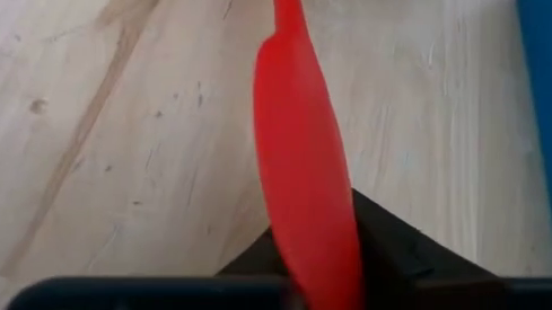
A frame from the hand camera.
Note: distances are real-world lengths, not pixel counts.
Please determine how far apart the spot at x=523, y=72 and the spot at x=50, y=213 are.

That's roughly 21.2 centimetres.

The spot at x=523, y=72 and the spot at x=452, y=165: which one is nearer to the camera?

The closer one is the spot at x=452, y=165.

How far is the spot at x=312, y=1 from where the picture was taken?

Approximately 14.8 centimetres.

